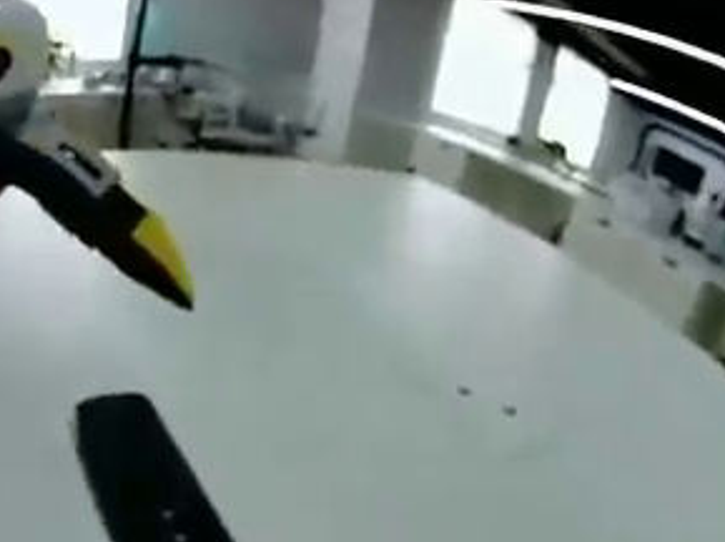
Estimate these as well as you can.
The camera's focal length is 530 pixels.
* **deeper of pixel 259,119 and pixel 252,31:** Pixel 252,31
* **3D dist pixel 259,119 to pixel 284,89:** 0.73 m
* **nearer item, pixel 447,69 vs pixel 272,480:** Pixel 272,480
